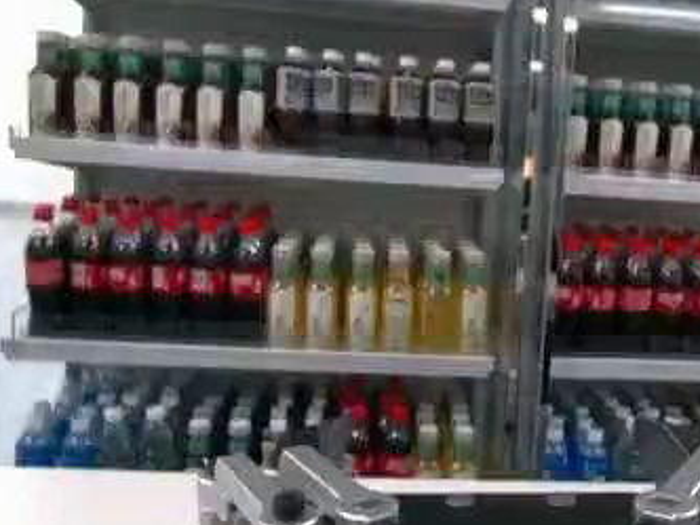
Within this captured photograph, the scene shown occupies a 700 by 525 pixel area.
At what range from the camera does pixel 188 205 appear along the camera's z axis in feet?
4.906

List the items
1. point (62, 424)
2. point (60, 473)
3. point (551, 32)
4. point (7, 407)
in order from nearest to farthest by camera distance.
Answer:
point (60, 473) → point (551, 32) → point (62, 424) → point (7, 407)

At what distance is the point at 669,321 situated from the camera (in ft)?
4.353

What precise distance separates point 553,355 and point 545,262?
0.716 ft

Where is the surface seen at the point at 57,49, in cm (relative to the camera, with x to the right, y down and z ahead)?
(-52.0, -38.6, 133.3)

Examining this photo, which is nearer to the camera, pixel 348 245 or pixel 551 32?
pixel 551 32

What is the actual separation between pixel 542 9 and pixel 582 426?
2.704 feet

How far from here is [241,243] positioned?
131.9cm

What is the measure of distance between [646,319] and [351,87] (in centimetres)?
73.7

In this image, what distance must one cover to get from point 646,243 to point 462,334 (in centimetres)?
42.3

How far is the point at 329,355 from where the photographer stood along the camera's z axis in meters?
1.302

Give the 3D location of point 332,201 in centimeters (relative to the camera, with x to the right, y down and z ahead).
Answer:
(-3.5, -13.8, 158.3)

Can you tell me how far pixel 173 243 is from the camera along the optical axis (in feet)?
4.342

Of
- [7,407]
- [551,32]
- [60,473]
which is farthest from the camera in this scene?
[7,407]

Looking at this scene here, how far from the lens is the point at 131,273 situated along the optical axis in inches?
52.05

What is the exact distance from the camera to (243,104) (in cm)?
131.9

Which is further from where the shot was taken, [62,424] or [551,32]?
[62,424]

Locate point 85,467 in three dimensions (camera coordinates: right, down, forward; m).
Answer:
(-0.470, 0.368, 1.335)

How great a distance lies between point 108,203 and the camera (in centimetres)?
146.0

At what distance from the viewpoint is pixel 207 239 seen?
52.09 inches

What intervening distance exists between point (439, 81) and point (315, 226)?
1.485 ft

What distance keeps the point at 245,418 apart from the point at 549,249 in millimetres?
655

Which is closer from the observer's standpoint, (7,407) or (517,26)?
(517,26)
